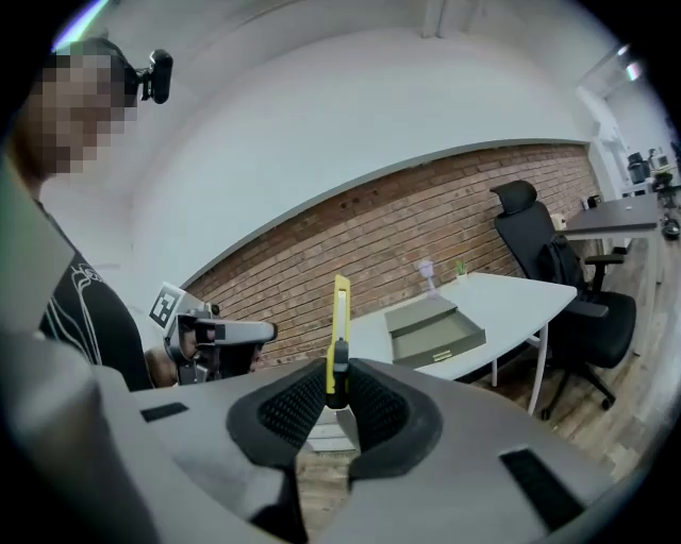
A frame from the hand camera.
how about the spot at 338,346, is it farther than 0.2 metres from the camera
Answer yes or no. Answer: No.
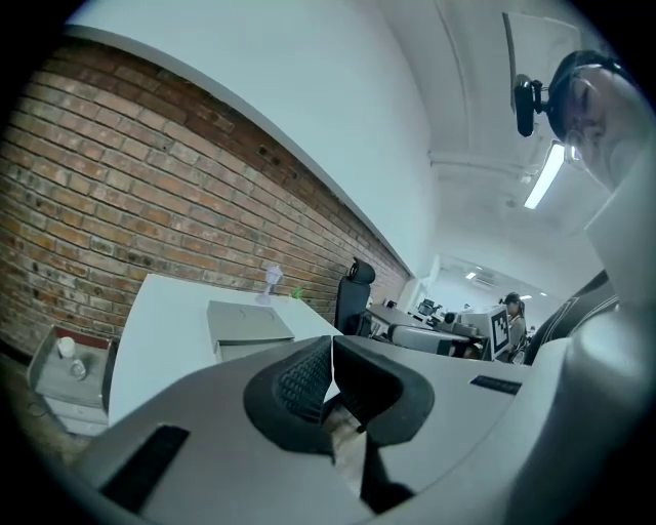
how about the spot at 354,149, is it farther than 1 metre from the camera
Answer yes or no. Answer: No.
